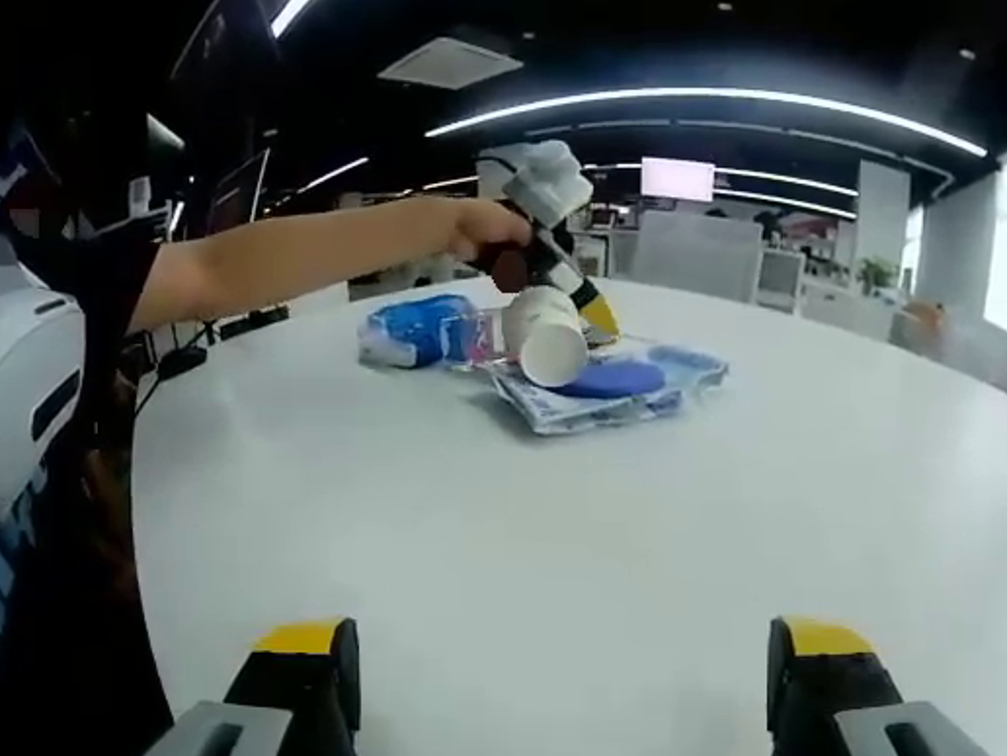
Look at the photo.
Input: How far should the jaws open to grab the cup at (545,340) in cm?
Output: around 6.0 cm
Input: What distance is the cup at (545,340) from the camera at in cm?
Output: around 30.6 cm
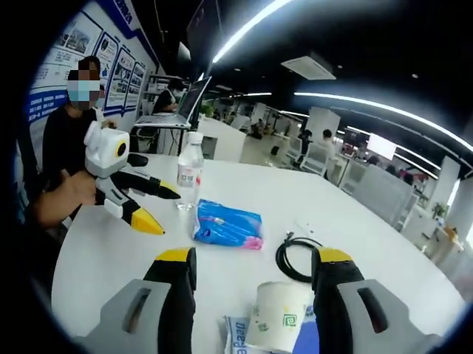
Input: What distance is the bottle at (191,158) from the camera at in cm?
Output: around 29.8 cm
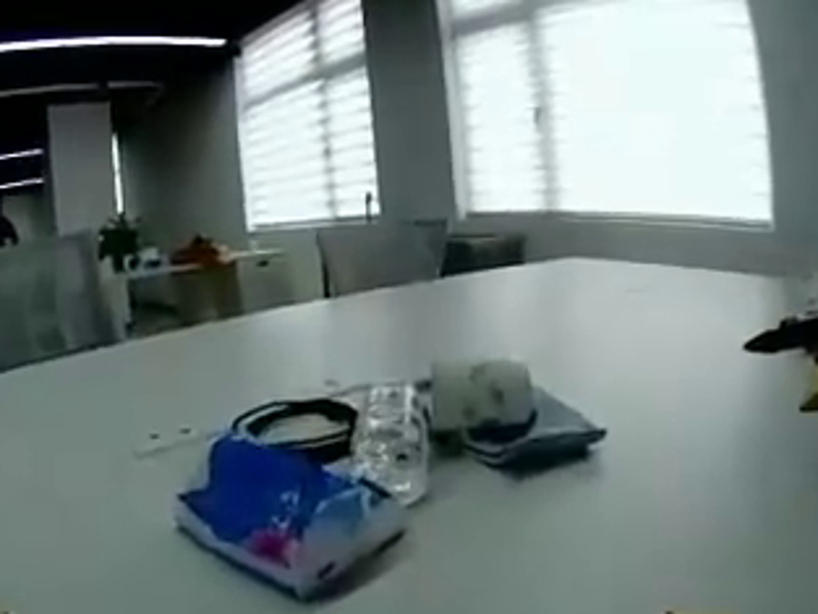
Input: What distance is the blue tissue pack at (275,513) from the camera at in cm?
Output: around 30.4 cm
